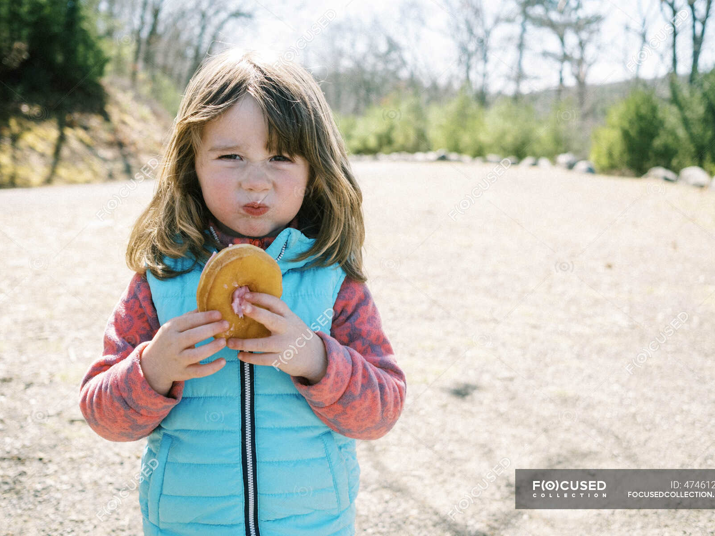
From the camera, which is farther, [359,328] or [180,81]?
[180,81]

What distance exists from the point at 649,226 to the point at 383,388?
909 centimetres

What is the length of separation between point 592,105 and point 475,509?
97.1 feet

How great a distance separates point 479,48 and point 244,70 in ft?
105

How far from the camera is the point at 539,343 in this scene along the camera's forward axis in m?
4.45

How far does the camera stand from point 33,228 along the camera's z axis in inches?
282

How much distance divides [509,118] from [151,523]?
23.1 meters

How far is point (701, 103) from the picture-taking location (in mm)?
15379

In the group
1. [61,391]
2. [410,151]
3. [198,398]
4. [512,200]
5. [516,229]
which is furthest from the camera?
[410,151]

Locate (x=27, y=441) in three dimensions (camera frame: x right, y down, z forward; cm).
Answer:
(-167, 87, 280)

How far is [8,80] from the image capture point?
15.7 metres

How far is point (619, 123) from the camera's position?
16932mm

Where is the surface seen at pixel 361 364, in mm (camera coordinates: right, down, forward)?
(9, 243, 1415)

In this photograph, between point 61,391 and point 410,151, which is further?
point 410,151

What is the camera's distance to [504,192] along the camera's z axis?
12.8m

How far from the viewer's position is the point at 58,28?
1565 centimetres

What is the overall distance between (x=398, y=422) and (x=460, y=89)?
78.9ft

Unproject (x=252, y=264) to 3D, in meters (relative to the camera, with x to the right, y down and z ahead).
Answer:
(-0.24, -0.01, 1.27)

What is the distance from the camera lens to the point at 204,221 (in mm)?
1655

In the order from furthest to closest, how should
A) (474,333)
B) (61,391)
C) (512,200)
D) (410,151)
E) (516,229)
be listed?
(410,151) → (512,200) → (516,229) → (474,333) → (61,391)

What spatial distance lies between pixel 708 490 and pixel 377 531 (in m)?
1.63

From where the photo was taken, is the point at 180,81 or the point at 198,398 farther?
the point at 180,81

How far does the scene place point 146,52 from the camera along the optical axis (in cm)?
2589
